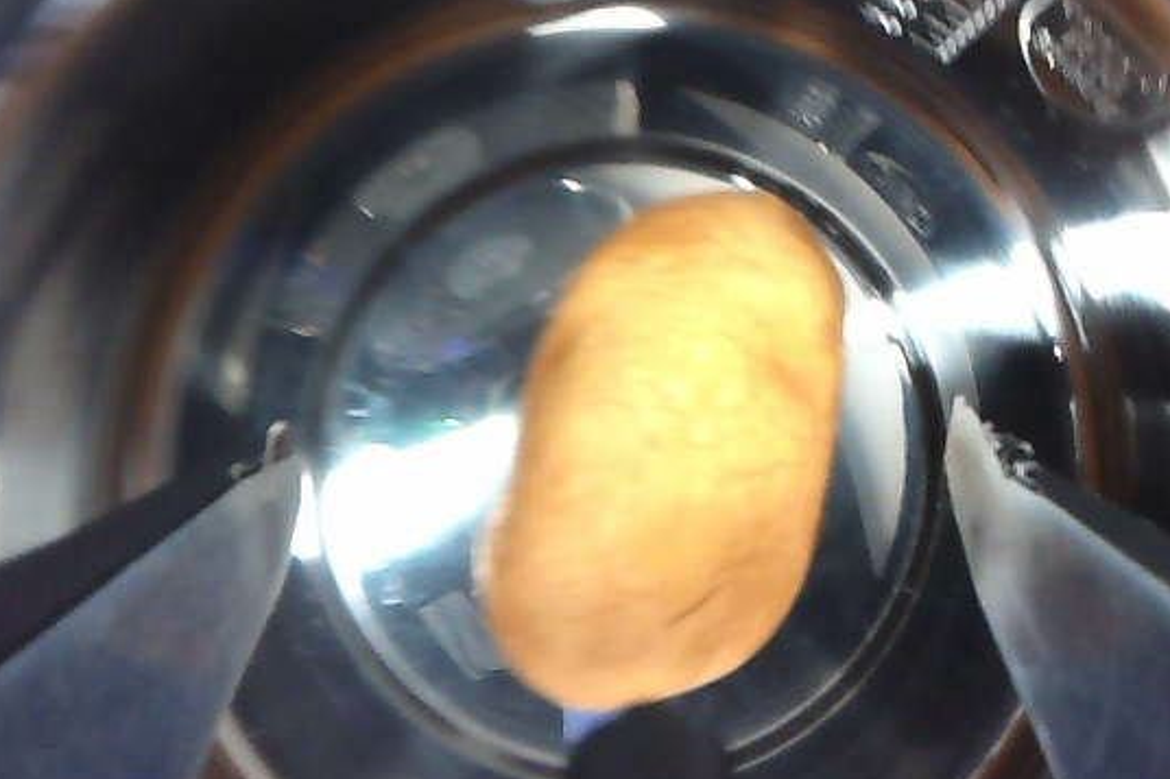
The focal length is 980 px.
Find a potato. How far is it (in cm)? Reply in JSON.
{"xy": [671, 441], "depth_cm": 14.1}
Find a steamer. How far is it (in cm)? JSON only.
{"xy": [1053, 247], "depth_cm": 17.8}
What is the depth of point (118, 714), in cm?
9.2
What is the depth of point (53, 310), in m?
0.149
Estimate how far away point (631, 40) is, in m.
0.188
